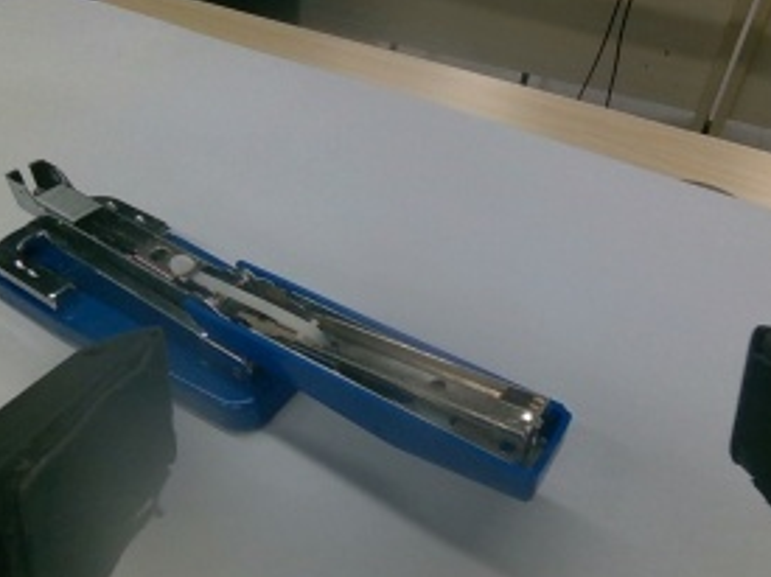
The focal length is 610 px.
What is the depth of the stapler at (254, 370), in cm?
18.3
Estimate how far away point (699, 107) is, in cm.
129.2
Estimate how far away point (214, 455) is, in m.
0.180
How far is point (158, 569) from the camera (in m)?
0.155
